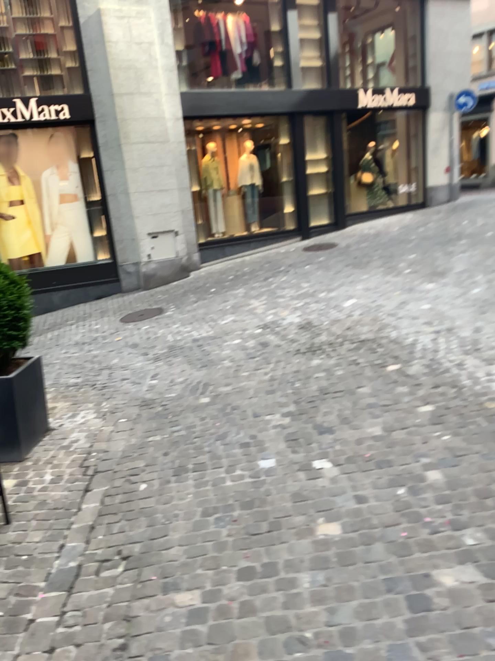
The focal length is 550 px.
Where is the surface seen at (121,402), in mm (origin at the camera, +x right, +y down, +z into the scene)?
(-1068, 678, 4652)

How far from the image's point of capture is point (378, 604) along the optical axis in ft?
6.48

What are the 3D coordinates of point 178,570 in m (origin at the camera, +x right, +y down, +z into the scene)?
(-0.30, 1.08, 2.38)

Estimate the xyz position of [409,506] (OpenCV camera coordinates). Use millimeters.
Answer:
(754, 842, 2514)

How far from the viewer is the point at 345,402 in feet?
12.5

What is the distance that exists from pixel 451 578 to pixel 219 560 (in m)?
0.95

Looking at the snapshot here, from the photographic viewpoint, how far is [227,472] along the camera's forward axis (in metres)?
3.16

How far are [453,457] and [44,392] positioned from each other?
3.52m

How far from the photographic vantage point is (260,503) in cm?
277

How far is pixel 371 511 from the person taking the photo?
2527 mm

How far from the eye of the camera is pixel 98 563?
8.31 ft

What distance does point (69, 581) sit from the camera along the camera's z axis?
8.00ft

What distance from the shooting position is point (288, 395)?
4.14 m

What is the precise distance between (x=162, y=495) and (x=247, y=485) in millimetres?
484

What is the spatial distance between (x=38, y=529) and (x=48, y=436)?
4.15ft

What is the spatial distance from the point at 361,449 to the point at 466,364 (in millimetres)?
1450

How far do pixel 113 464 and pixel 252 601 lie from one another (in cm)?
168

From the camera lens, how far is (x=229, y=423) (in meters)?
3.84
